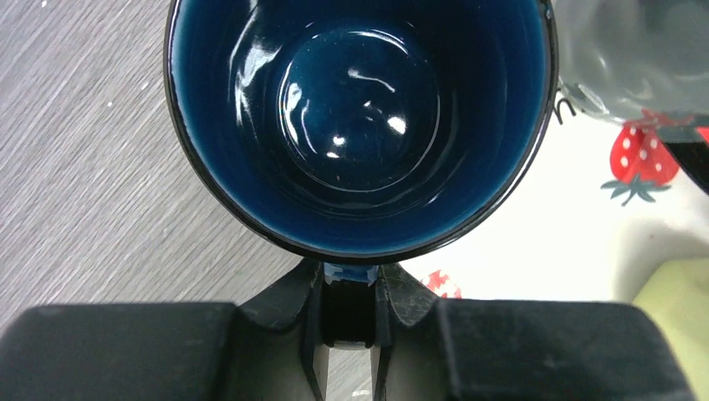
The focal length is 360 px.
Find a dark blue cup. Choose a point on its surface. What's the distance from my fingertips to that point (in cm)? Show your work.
Where the fingertips would meet: at (348, 246), depth ≈ 14.9 cm
Dark blue cup: at (360, 109), depth ≈ 14.1 cm
Forward = object depth - fingertip depth = 14.1 - 14.9 = -0.8 cm
Right of the fingertips ≈ 0.5 cm
Down from the fingertips ≈ -5.4 cm
Straight-line distance = √(forward² + right² + down²) = √((-0.8)² + 0.5² + (-5.4)²) = 5.5 cm
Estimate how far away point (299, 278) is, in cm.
9.8
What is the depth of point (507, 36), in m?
0.09
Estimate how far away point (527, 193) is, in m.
0.17
